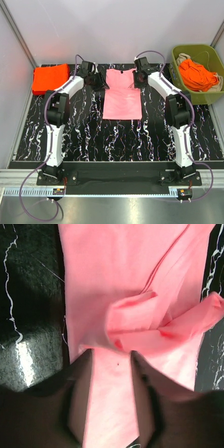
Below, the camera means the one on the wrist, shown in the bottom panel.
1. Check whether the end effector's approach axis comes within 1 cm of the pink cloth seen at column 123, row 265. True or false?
False.
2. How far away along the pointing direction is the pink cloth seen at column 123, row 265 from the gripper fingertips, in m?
0.085
